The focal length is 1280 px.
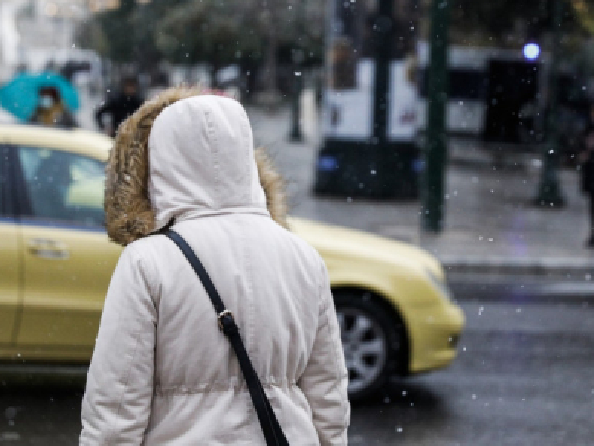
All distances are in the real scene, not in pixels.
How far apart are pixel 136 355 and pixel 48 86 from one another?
10408 mm

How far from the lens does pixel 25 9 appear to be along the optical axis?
234ft

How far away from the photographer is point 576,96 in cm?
3788

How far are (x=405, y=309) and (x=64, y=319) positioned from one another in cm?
177

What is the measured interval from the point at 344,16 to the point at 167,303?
16.6 metres

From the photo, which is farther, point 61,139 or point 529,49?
point 529,49

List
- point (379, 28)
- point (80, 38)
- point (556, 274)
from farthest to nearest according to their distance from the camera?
point (80, 38)
point (379, 28)
point (556, 274)

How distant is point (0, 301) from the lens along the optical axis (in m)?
6.27

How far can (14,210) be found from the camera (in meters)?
6.45

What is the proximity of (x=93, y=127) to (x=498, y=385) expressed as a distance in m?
25.7

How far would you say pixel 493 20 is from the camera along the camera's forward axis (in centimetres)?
2653

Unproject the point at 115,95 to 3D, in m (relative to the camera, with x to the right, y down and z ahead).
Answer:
(-1.99, -1.40, 13.90)

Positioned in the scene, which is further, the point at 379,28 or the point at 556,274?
the point at 379,28

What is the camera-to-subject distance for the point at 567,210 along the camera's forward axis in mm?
18774

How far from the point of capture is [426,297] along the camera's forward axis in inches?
266

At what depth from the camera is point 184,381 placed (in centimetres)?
253

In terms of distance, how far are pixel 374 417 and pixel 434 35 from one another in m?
8.29

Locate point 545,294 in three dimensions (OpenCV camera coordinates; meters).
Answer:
(2.20, 0.63, 11.41)

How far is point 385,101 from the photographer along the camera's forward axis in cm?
1866

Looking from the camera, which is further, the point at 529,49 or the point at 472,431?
the point at 529,49

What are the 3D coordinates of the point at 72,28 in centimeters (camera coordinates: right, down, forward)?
(-1117, -970, 6315)

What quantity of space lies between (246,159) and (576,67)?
1585 inches

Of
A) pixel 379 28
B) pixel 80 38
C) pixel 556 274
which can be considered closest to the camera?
pixel 556 274
